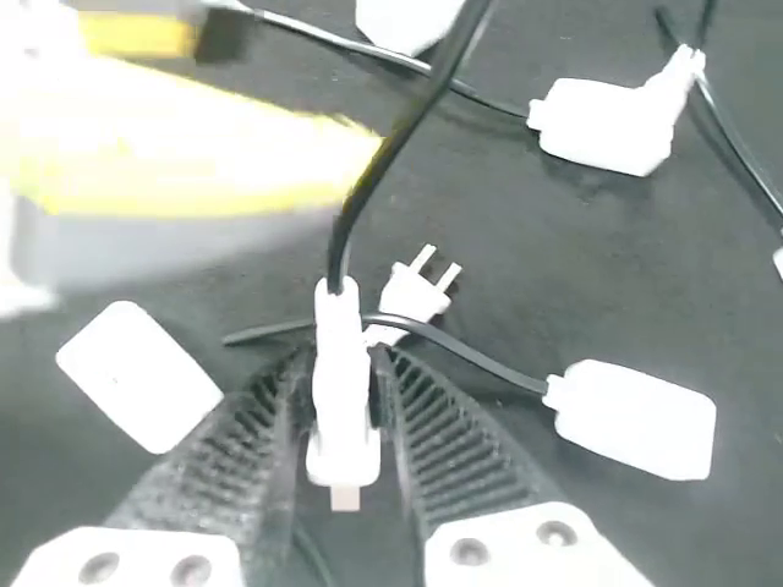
If this photo were cropped to just its left half, would most of the white connector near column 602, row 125 survive the crop?
Options: yes | no
Answer: no
If the plug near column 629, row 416 is the target, which direction of camera turn would worsen the aim, left or right?
Options: right | left
Answer: left
If the robot kept only the right half of the image, would the white connector still be visible?
Options: yes | no
Answer: yes
Pushed sideways the long way to the frame's border, which border does the plug hit, right or left?
Options: right | left
Answer: left
Ranking the objects by how close they appear to the image's bottom edge, closest first, does the plug rank above the white connector?
Options: no | yes
Answer: yes
